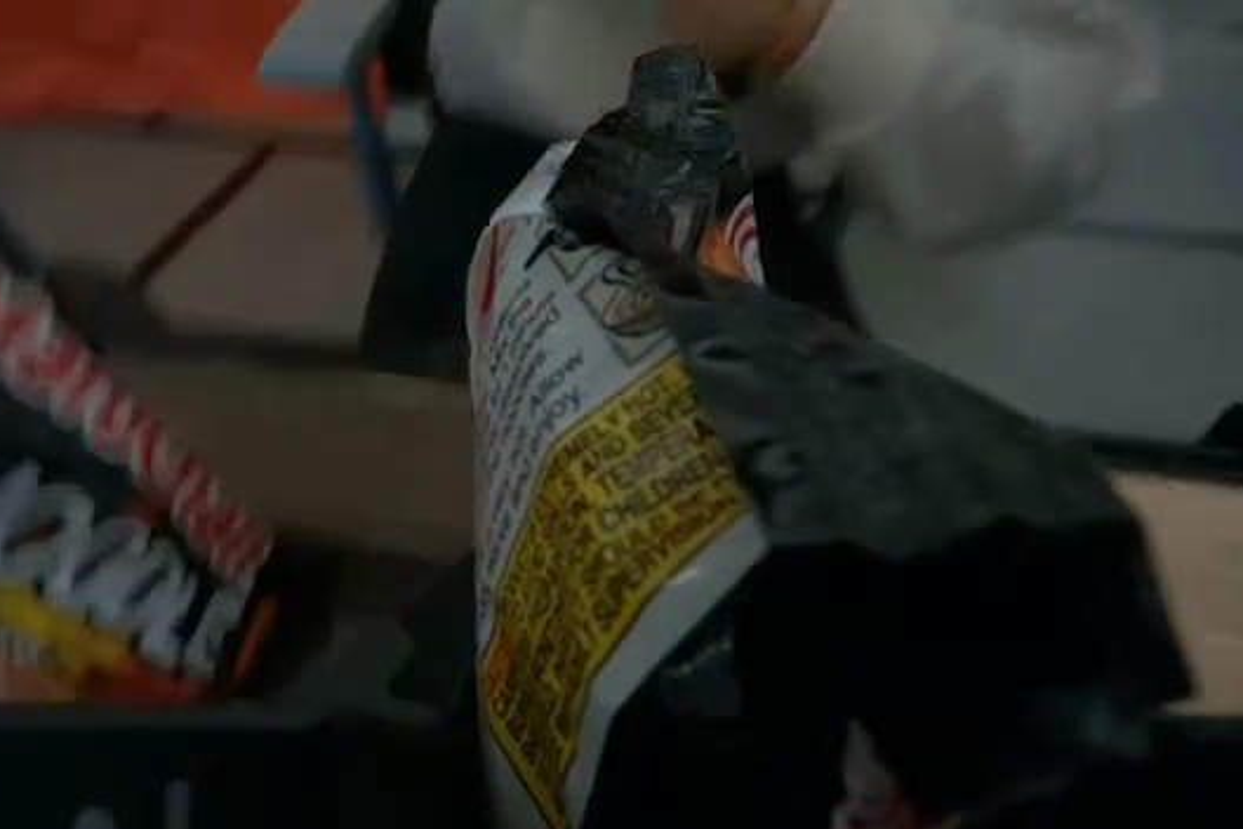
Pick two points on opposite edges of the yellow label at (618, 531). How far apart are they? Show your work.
Actual size ≈ 3.4 cm
Edge pixels: (502, 745), (693, 396)
Size in the image = √((693 - 502)² + (745 - 396)²) = 398 px
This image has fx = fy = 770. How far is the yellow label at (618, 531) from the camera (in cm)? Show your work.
Distance from the camera = focal length × actual size / size in the image = 770 × 3.4 / 398 = 6.6 cm
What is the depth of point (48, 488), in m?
0.135
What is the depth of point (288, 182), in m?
1.864
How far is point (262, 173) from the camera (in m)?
1.893
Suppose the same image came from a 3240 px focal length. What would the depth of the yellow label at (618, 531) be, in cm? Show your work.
Distance from the camera = focal length × actual size / size in the image = 3240 × 3.4 / 398 = 27.7 cm
